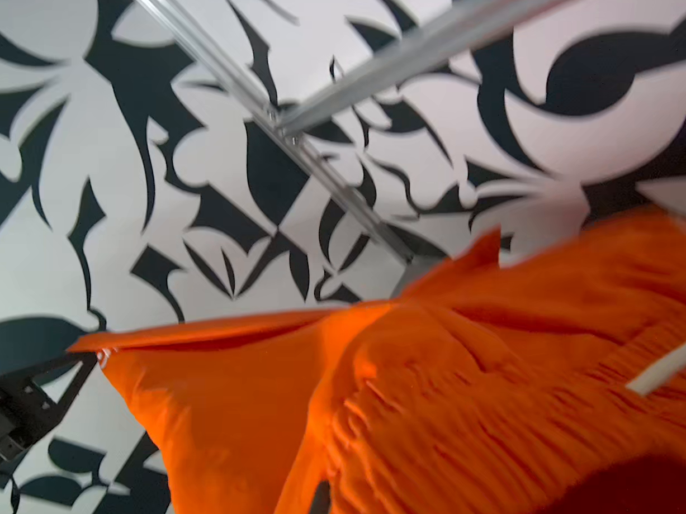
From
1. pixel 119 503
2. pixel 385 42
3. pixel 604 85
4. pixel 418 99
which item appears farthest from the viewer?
pixel 119 503

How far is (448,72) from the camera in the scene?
0.43 meters

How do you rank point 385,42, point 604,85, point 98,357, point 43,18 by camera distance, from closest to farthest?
point 604,85 → point 98,357 → point 385,42 → point 43,18

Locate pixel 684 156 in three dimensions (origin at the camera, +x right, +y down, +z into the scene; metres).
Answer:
(0.319, -0.087, 0.344)

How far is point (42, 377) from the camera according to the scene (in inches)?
15.42

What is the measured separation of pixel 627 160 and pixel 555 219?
143 mm

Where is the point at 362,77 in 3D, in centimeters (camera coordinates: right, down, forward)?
(2.5, -21.0, 49.3)

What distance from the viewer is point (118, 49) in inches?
25.29

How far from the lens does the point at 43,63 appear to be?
23.56 inches

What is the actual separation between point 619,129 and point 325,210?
0.57 metres

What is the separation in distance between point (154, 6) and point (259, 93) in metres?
0.19

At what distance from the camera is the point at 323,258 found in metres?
0.85

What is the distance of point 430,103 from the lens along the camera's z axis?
490 mm

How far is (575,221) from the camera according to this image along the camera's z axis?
498 mm

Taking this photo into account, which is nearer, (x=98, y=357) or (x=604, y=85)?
(x=604, y=85)

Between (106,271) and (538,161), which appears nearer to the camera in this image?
(538,161)

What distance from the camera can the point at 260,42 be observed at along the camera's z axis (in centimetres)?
59.3

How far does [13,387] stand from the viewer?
1.200ft

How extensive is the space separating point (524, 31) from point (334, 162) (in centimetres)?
47.3

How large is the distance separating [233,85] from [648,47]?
0.62 meters

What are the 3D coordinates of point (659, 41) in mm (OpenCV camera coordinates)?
(243, -154, 290)

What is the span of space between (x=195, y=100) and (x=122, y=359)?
0.48 meters

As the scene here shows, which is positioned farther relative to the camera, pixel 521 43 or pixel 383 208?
pixel 383 208
